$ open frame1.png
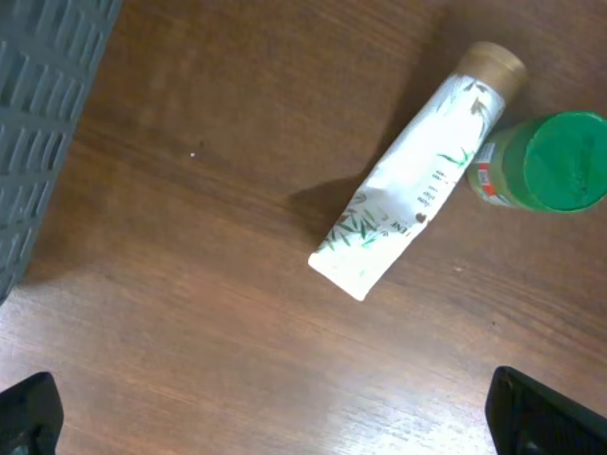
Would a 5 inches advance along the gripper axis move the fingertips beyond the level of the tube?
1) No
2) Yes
1
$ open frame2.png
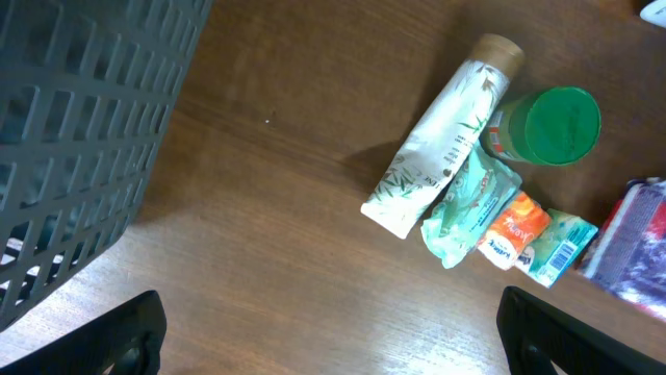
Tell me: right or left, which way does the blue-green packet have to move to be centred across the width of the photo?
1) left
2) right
1
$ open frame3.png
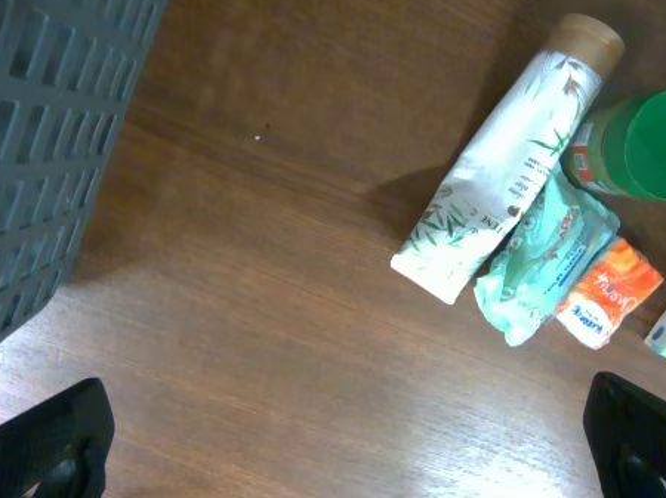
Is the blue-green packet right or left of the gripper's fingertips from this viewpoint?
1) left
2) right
2
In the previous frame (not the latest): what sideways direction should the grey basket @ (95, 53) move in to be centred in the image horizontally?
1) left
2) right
2
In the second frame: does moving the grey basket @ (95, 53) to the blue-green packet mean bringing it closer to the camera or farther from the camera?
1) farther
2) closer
1
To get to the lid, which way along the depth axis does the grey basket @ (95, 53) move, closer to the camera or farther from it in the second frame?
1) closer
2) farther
2
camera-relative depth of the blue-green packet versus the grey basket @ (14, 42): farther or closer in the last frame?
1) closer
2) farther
2
